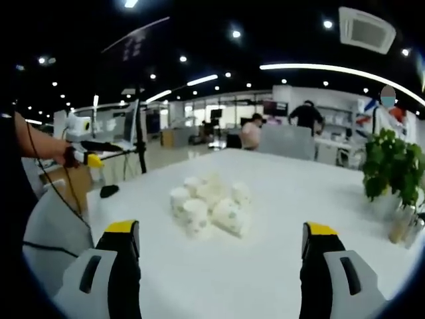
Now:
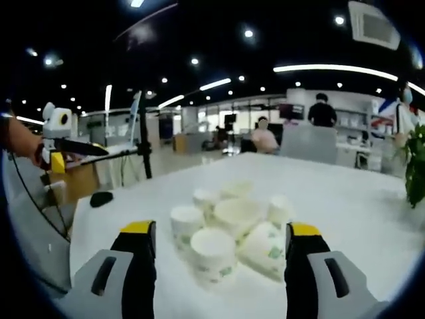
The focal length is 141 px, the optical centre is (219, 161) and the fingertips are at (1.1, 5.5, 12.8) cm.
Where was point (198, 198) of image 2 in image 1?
[189, 188]
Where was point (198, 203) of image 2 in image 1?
[190, 192]
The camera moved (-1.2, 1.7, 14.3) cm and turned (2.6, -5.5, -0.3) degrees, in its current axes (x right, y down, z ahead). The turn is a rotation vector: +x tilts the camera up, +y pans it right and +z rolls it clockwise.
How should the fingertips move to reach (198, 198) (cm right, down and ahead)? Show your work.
Match in image 1: (189, 188)
Lens distortion: small
Without the rotation = (189, 188) rotated by (-2.6, 5.5, 0.3) degrees = (203, 194)
Disparity in x = 203 − 198 = 5 px, too small to triangulate
Estimated depth ≈ 25.8 cm
Right of the camera = (x − centre x) × depth / focal length = (198 − 219) × 25.8 / 141 = -3.8 cm
Down from the camera = (y − centre y) × depth / focal length = (198 − 161) × 25.8 / 141 = 6.8 cm
From the fingertips = (right, down, depth) − fingertips = (-3.8, 6.8, 25.8) − (1.1, 5.5, 12.8) = (-4.9, 1.3, 13.0) cm
Is that point where the fingertips would close? no
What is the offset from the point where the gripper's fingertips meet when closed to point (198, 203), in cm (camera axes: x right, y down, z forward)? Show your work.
Match in image 1: (190, 192)
Lens distortion: small
Without the rotation = (190, 192) rotated by (-2.6, 5.5, 0.3) degrees = (203, 198)
Disparity in x = 203 − 198 = 5 px, too small to triangulate
Estimated depth ≈ 25.6 cm
Right of the camera ≈ -3.9 cm
Down from the camera ≈ 7.9 cm
From the fingertips = (right, down, depth) − fingertips = (-3.9, 7.9, 25.6) − (1.1, 5.5, 12.8) = (-5.0, 2.4, 12.8) cm
Is that point where the fingertips would close? no
